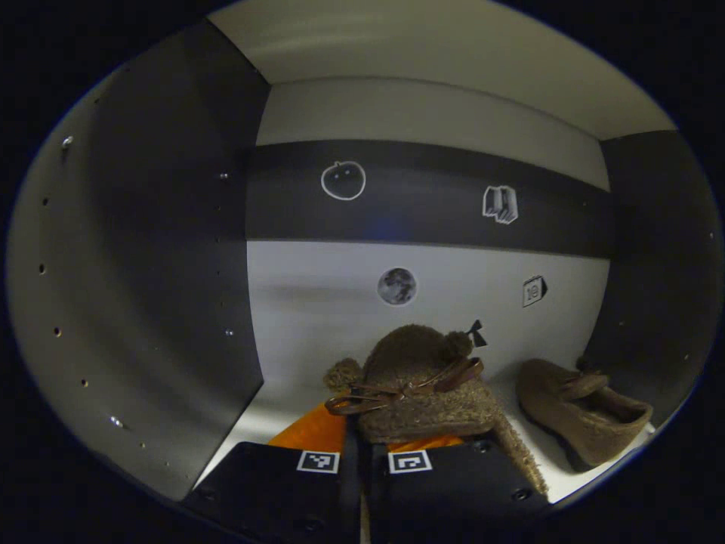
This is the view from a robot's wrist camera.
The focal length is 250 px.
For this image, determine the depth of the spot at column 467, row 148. 20.3 cm
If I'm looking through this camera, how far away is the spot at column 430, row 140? 20.4 cm
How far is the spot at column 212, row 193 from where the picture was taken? 16.2 cm
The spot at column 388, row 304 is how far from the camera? 24.4 cm
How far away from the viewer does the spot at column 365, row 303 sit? 24.4 cm
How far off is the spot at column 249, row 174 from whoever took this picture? 21.7 cm
